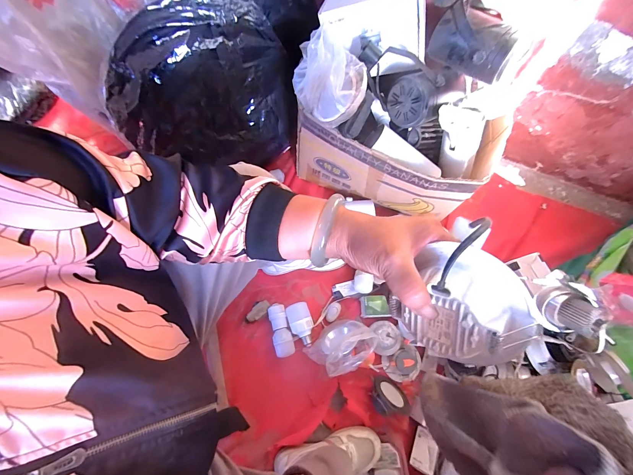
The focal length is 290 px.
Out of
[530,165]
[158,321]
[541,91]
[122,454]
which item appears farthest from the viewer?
[530,165]

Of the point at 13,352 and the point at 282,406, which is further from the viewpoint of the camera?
the point at 282,406

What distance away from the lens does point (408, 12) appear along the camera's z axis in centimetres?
53.8

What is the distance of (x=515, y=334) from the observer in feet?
0.685

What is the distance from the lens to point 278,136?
820 mm

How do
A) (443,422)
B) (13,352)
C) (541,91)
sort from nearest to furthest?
(13,352) → (443,422) → (541,91)

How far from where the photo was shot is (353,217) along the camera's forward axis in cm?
26.4

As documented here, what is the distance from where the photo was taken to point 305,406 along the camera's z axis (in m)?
0.700

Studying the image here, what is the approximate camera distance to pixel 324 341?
0.708 metres

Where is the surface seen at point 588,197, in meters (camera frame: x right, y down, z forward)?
(0.848, -0.126, 0.905)

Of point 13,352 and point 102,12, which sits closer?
point 13,352

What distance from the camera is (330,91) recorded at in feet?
1.794

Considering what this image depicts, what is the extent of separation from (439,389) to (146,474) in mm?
239

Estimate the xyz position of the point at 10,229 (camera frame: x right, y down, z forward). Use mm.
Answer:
(-173, -4, 164)

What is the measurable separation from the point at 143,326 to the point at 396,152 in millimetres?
570

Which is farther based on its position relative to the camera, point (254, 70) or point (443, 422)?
point (254, 70)

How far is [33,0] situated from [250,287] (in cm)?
72.4

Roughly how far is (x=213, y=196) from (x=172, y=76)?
51.3 centimetres

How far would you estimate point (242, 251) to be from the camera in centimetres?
30.1

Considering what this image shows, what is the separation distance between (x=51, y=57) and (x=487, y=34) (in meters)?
0.843

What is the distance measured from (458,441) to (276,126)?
777 millimetres

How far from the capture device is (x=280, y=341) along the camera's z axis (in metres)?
0.709

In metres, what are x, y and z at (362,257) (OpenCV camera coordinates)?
(0.038, 0.017, 0.240)
